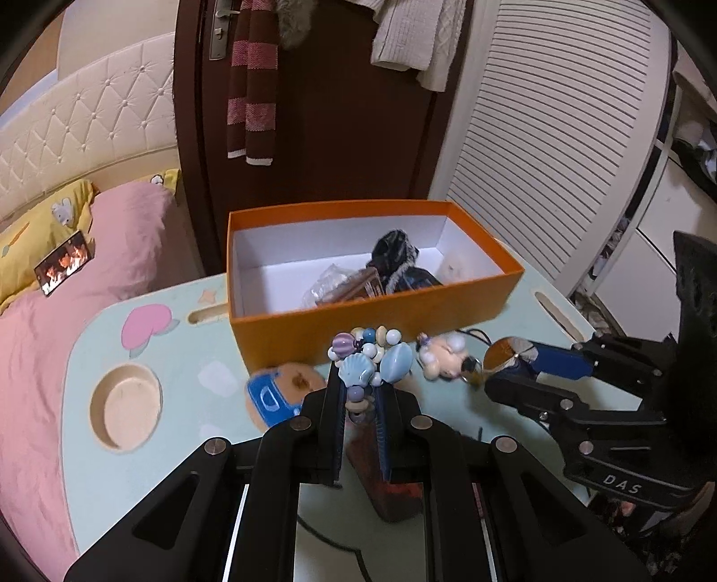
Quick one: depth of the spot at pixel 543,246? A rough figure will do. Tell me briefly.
I'd say 56 cm.
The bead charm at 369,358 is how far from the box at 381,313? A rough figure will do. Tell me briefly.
Just about 8 cm.
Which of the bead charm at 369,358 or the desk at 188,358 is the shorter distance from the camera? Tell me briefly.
I'd say the bead charm.
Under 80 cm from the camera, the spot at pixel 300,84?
Yes
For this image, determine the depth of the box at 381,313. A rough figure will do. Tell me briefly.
About 18 cm.
